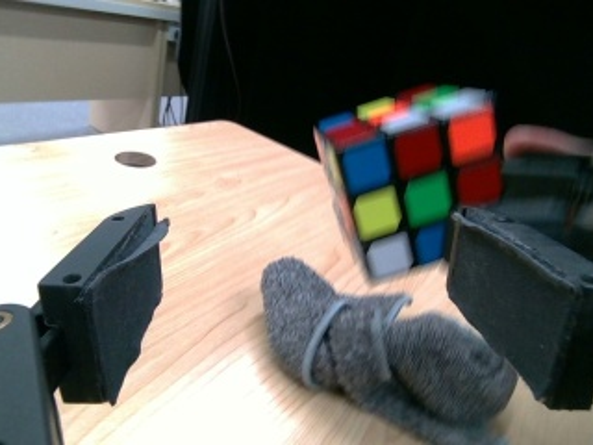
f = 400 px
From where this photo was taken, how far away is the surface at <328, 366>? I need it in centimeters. about 23.8 centimetres
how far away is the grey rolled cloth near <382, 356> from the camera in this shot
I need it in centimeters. about 23.1 centimetres
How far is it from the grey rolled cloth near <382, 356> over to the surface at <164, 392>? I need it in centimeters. about 12.5 centimetres
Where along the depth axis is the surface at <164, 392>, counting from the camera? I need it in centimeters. about 22.2 centimetres
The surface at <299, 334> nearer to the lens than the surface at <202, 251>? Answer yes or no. yes
